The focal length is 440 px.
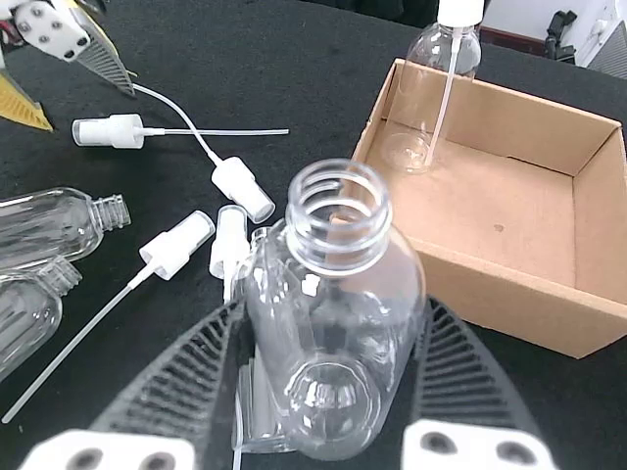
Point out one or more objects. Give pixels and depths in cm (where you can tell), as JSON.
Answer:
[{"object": "capped bottle", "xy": [441, 79], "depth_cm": 26.6}, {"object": "clear uncapped bottle", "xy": [338, 225]}, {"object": "cardboard box", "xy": [509, 284], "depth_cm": 22.3}]

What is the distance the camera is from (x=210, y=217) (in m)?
0.29

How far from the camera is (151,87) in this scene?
353 millimetres

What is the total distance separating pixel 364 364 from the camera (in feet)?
0.39

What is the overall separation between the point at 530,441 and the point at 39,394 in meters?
0.23

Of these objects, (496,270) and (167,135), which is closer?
(496,270)

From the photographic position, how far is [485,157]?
34.0 cm

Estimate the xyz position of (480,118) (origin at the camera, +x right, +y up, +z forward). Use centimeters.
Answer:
(12.7, 8.1, 32.8)

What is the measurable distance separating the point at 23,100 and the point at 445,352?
0.29m

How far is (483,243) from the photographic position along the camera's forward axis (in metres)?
0.30

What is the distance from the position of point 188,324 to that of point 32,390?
0.263ft

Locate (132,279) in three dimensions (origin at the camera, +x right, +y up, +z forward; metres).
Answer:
(-0.099, -0.029, 0.253)

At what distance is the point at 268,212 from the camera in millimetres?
289

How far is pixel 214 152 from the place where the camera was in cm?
32.1

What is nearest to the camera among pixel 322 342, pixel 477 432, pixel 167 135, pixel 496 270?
pixel 477 432

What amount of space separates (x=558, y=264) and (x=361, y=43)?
248 millimetres

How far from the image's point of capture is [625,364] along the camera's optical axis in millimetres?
246

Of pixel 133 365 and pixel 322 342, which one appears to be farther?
pixel 133 365
